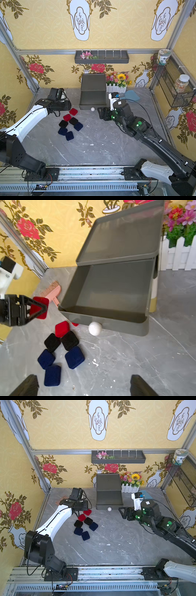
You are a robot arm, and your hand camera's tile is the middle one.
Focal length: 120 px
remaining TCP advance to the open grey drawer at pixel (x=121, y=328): 13.5 cm
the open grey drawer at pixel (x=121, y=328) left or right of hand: right
